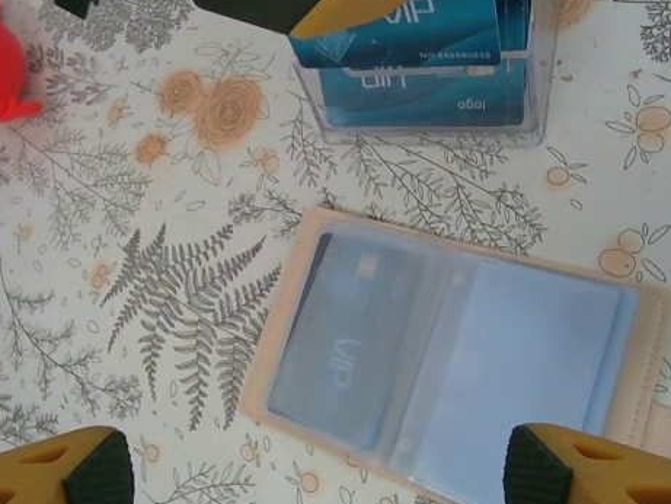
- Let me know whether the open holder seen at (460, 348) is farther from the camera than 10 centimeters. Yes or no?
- Yes
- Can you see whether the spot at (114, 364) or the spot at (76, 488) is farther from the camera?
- Of the spot at (114, 364) and the spot at (76, 488), the more distant from the viewpoint is the spot at (114, 364).
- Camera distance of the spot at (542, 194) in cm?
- From the viewpoint of this photo, the spot at (542, 194) is 24.5 centimeters away.
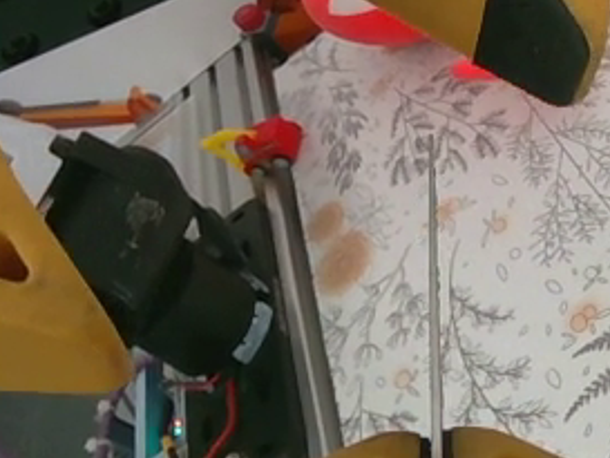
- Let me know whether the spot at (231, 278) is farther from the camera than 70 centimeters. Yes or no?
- No
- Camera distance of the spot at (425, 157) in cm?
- From the viewpoint of this photo, the spot at (425, 157) is 50.9 centimeters away.
